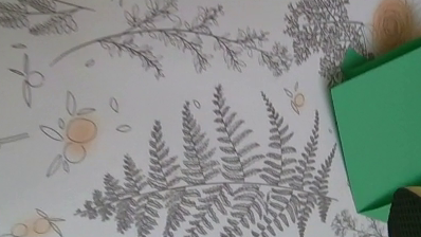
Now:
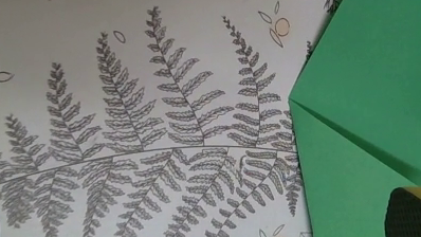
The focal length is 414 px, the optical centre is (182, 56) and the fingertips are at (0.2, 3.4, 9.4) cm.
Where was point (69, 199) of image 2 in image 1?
[156, 215]
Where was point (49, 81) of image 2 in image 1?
[151, 133]
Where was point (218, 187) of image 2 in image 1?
[251, 214]
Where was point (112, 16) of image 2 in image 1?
[193, 90]
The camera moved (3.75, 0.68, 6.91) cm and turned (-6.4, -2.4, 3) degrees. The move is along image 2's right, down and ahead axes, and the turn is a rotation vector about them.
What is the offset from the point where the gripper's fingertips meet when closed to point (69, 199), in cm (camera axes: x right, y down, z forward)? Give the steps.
In image 1: (156, 215)
Lens distortion: small
Without the rotation = (156, 215) rotated by (6.4, 2.4, -3) degrees = (181, 164)
Parallax in x = 181 − 69 = 112 px
Pixels from centre = 181 − 182 = -1 px
Depth = (focal length × move right − pixels from centre × move ahead) ÷ parallax = (414 × 3.75 − (-1) × 6.91) ÷ 112 = (1552.5 − (-6.91)) ÷ 112 = 1559.41 ÷ 112 = 13.9 cm
Right of the camera = (x − centre x) × depth ÷ focal length = (69 − 182) × 13.9 ÷ 414 = -3.8 cm
Down from the camera = (y − centre y) × depth ÷ focal length = (199 − 56) × 13.9 ÷ 414 = 4.8 cm
From the fingertips = (right, down, depth) − fingertips = (-3.8, 4.8, 13.9) − (0.2, 3.4, 9.4) = (-4.0, 1.4, 4.5) cm
Would the fingertips close on that exact spot? no
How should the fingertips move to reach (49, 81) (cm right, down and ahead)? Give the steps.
In image 1: (151, 133)
Lens distortion: small
Without the rotation = (151, 133) rotated by (6.4, 2.4, -3) degrees = (172, 87)
Parallax in x = 172 − 49 = 123 px
Pixels from centre = 172 − 182 = -10 px
Depth = (focal length × move right − pixels from centre × move ahead) ÷ parallax = (414 × 3.75 − (-10) × 6.91) ÷ 123 = (1552.5 − (-69.1)) ÷ 123 = 1621.6 ÷ 123 = 13.2 cm
Right of the camera = (x − centre x) × depth ÷ focal length = (49 − 182) × 13.2 ÷ 414 = -4.2 cm
Down from the camera = (y − centre y) × depth ÷ focal length = (81 − 56) × 13.2 ÷ 414 = 0.8 cm
From the fingertips = (right, down, depth) − fingertips = (-4.2, 0.8, 13.2) − (0.2, 3.4, 9.4) = (-4.4, -2.6, 3.8) cm
Would the fingertips close on that exact spot? no
